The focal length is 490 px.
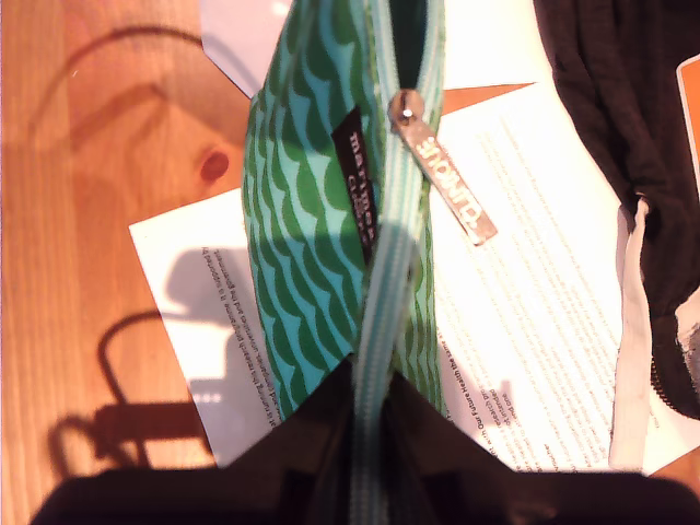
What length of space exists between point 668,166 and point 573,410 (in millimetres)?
142

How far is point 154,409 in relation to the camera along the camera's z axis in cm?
22.0

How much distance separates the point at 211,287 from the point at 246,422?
6.5 centimetres

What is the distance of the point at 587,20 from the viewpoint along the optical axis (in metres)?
0.281

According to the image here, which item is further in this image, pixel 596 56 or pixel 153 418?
pixel 596 56

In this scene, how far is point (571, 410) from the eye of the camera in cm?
24.7

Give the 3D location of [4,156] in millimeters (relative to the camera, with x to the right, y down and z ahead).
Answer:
(-166, -51, 234)

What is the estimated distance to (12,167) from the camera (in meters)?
0.233

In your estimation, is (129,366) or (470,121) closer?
(129,366)

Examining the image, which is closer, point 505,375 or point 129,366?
point 129,366

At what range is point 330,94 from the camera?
133 millimetres

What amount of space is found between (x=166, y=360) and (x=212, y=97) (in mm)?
133

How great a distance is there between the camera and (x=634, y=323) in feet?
0.843

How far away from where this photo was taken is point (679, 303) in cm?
25.9

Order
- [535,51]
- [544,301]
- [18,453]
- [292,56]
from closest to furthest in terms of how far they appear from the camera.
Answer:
[292,56], [18,453], [544,301], [535,51]

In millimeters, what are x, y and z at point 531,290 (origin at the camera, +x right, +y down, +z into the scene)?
(90, 13, 258)

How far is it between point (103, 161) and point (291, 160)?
0.417 feet

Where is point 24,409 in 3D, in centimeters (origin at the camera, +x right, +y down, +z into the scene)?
(-14.3, 6.2, 21.3)

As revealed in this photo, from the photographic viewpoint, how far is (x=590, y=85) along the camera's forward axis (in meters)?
0.275

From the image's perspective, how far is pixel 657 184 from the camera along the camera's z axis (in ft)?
0.830

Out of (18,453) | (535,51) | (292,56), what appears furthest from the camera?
(535,51)

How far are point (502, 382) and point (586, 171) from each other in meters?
0.128

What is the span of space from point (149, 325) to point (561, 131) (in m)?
0.240
